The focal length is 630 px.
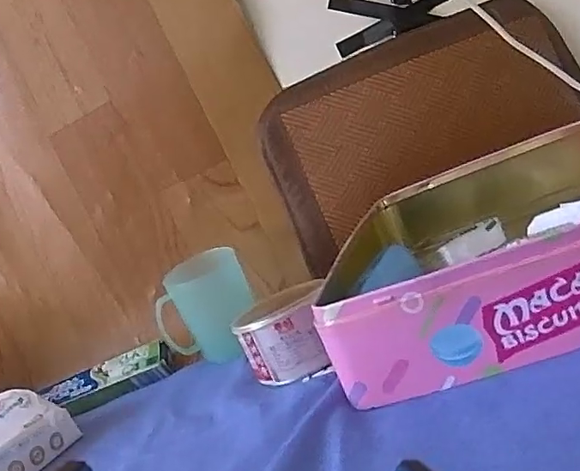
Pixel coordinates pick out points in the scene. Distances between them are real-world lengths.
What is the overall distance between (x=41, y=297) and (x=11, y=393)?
0.205m

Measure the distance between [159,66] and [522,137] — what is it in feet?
1.349

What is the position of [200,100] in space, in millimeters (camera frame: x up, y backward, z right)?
(154, -717, -99)

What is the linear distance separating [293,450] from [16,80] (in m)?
0.583

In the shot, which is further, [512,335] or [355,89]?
[355,89]

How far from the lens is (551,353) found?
339mm

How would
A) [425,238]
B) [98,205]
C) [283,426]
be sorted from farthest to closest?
[98,205], [425,238], [283,426]

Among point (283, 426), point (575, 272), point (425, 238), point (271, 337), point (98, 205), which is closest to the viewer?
point (575, 272)

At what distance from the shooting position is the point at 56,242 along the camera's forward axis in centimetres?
75.4

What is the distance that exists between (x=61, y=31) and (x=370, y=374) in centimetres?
56.2

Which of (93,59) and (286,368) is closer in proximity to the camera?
(286,368)

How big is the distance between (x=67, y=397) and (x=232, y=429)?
33.6cm

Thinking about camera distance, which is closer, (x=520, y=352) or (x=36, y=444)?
(x=520, y=352)

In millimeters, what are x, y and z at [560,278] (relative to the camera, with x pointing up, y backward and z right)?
(-19, -325, 146)

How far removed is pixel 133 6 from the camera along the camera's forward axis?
698 millimetres

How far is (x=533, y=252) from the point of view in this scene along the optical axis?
0.325m

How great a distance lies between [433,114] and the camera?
678 millimetres

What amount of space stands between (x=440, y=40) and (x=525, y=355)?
17.10 inches

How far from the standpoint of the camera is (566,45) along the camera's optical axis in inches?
26.95

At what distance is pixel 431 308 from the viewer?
351mm

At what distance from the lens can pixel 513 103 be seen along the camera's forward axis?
0.672 metres

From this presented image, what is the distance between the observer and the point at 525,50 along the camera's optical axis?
658mm

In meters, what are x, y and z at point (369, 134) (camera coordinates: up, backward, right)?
(0.110, -0.686, 0.086)
